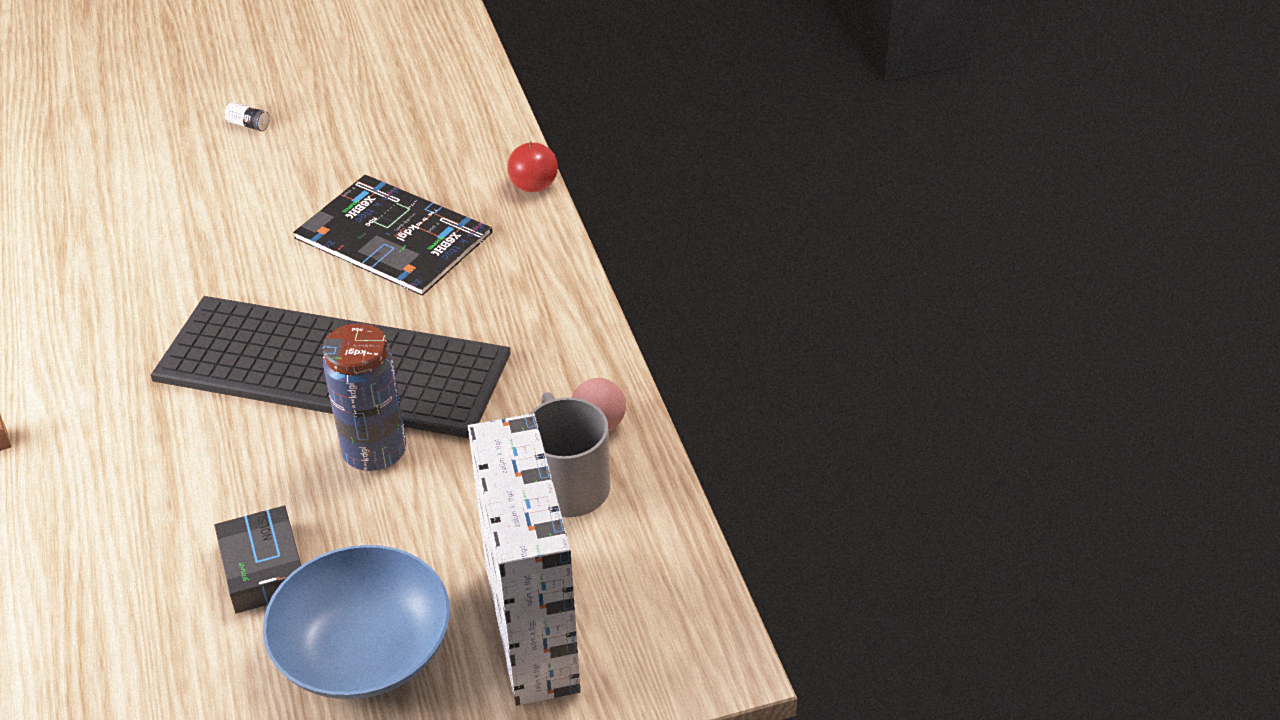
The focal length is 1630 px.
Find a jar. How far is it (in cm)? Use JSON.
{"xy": [364, 396], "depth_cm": 156.0}
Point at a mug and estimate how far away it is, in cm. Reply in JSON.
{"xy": [571, 437], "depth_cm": 162.6}
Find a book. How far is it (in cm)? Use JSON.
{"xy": [393, 234], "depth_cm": 189.4}
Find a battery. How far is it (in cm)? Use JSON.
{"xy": [247, 116], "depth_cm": 204.8}
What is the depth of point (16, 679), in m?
1.464
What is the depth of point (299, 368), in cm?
172.4
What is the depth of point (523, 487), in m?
1.356
